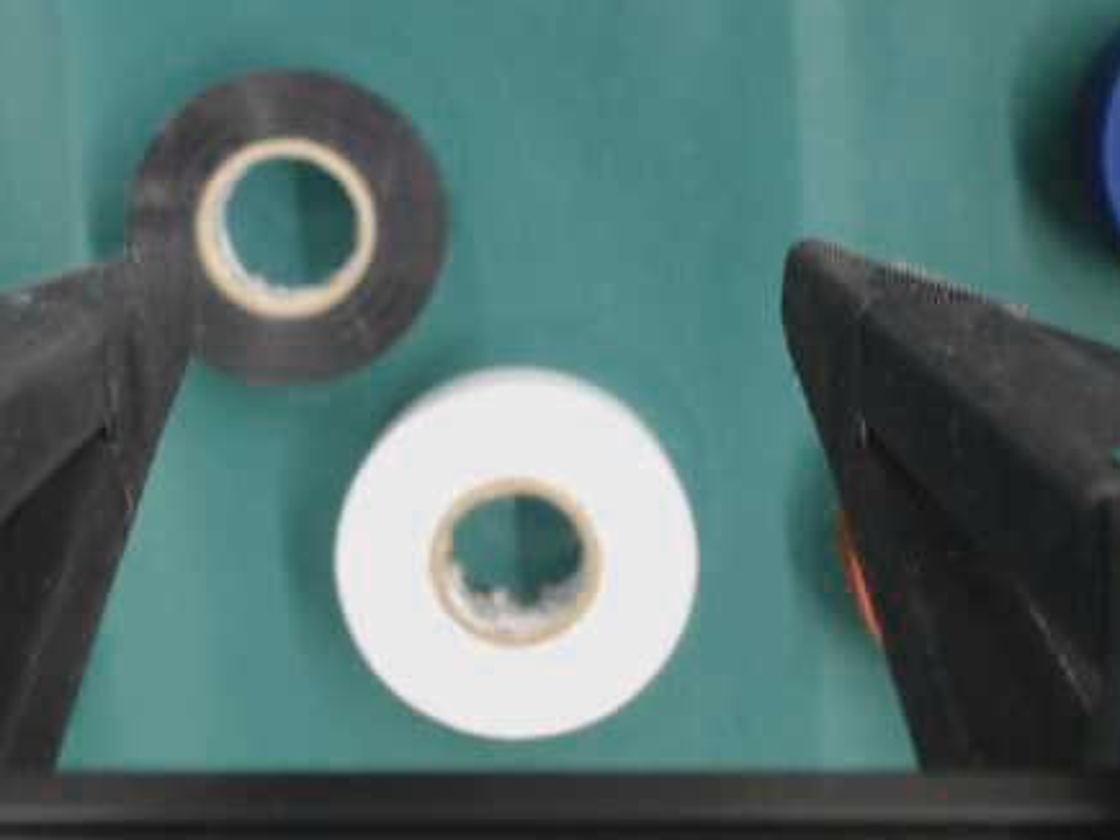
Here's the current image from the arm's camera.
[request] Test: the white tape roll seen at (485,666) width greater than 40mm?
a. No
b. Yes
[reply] b
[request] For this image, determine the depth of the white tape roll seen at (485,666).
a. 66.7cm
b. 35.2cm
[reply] b
